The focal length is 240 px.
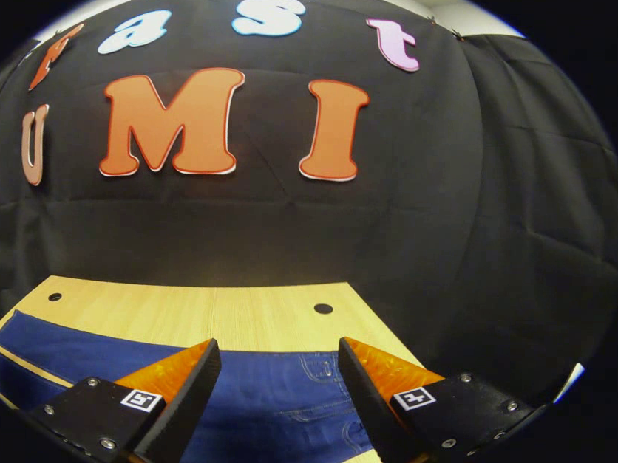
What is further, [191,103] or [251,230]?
[251,230]

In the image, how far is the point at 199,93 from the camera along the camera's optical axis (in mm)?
449

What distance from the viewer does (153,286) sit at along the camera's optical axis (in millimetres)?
633

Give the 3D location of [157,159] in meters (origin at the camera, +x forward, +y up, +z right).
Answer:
(0.495, 0.215, -0.360)

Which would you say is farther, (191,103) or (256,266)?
(256,266)

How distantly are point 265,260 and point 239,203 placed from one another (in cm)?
19.9

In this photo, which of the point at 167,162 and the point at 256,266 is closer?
the point at 167,162

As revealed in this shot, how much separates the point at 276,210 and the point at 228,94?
0.353 metres

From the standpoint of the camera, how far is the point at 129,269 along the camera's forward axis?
0.604 meters

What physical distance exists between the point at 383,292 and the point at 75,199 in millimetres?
1075

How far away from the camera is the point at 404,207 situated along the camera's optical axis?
67.6 centimetres

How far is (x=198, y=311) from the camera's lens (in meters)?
0.561

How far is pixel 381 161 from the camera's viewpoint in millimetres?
607

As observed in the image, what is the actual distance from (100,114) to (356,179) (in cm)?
72.6

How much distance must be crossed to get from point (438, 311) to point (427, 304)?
0.235 feet

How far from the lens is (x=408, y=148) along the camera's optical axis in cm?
60.5

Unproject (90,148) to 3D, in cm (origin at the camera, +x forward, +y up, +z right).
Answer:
(42.7, 29.3, -57.6)

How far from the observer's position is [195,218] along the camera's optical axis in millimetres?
583

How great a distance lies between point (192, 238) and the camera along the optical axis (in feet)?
1.985

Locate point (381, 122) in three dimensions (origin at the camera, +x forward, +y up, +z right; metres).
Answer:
(0.564, 0.323, 0.198)

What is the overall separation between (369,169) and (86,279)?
0.998m
